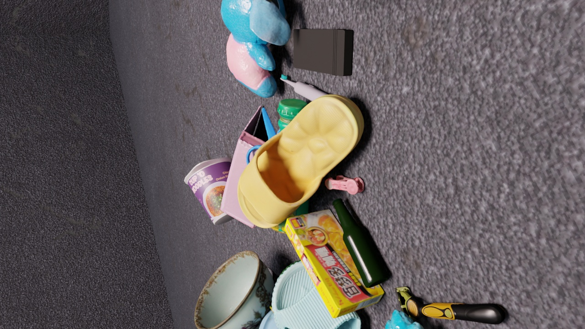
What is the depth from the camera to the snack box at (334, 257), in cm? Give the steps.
Edges: (308, 213), (361, 309)
Real span across the line of sight ≈ 15.1 cm
Apparent span = √((361 - 308)² + (309 - 213)²) = 110 px
Focal length ≈ 420 px
Depth = focal length × real span / apparent span = 420 × 15.1 / 110 = 57.7 cm
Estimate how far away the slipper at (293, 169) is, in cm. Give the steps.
Edges: (243, 214), (354, 103)
Real span across the line of sight ≈ 21.4 cm
Apparent span = √((354 - 243)² + (214 - 103)²) = 157 px
Depth = focal length × real span / apparent span = 420 × 21.4 / 157 = 57.2 cm
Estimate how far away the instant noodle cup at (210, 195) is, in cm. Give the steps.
Edges: (215, 158), (215, 224)
Real span across the line of sight ≈ 15.1 cm
Apparent span = 224 - 158 = 66 px
Depth = focal length × real span / apparent span = 420 × 15.1 / 66 = 96.1 cm
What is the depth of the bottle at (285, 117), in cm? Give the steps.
Edges: (289, 98), (284, 232)
Real span across the line of sight ≈ 20.9 cm
Apparent span = √((289 - 284)² + (232 - 98)²) = 134 px
Depth = focal length × real span / apparent span = 420 × 20.9 / 134 = 65.5 cm
